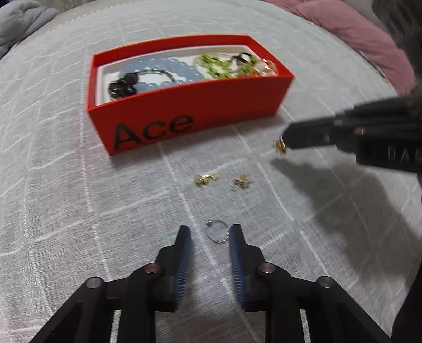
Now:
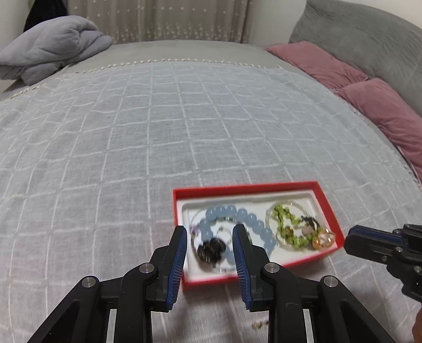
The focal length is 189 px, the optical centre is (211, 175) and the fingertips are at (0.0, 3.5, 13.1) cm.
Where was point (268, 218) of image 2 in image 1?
[196, 64]
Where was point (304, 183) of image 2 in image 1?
[234, 36]
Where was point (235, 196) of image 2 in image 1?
[158, 53]
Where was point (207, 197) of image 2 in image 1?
[129, 56]
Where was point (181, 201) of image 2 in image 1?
[101, 66]
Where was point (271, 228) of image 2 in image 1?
[200, 71]
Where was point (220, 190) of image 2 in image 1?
[141, 49]
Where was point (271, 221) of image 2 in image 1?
[200, 67]
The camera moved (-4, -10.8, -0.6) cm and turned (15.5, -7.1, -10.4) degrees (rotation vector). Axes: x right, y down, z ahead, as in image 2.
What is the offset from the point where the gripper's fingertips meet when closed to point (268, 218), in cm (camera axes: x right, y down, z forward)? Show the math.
In image 1: (196, 64)
Lens distortion: too large to triangulate
Depth ≈ 19.5 cm
Right of the camera ≈ 6.2 cm
Down from the camera ≈ 4.6 cm
Offset = (right, down, depth) - fingertips = (6.2, 4.6, 19.5) - (0.0, 3.5, 13.1) = (6.2, 1.1, 6.4) cm
Would the fingertips close on that exact spot? no
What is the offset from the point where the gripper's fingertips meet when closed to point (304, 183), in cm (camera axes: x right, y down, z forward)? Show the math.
In image 1: (234, 36)
Lens distortion: too large to triangulate
Depth ≈ 21.2 cm
Right of the camera ≈ 11.4 cm
Down from the camera ≈ 1.0 cm
Offset = (right, down, depth) - fingertips = (11.4, 1.0, 21.2) - (0.0, 3.5, 13.1) = (11.4, -2.5, 8.1) cm
Would the fingertips close on that exact spot? no
